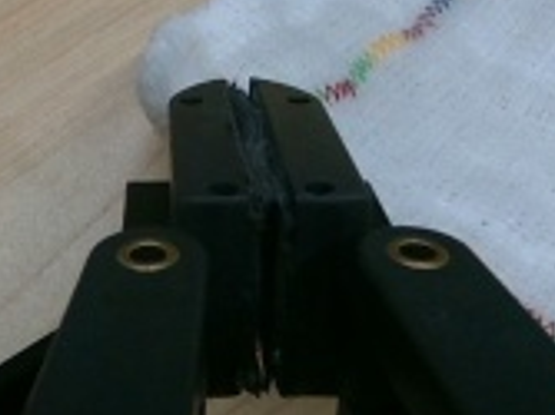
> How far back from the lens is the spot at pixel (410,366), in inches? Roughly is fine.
3 in.
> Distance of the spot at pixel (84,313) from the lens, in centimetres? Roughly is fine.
7 cm.
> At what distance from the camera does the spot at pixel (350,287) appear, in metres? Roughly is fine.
0.08 m.
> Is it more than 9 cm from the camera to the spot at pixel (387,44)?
Yep.
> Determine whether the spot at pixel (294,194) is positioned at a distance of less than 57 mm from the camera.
Nope.
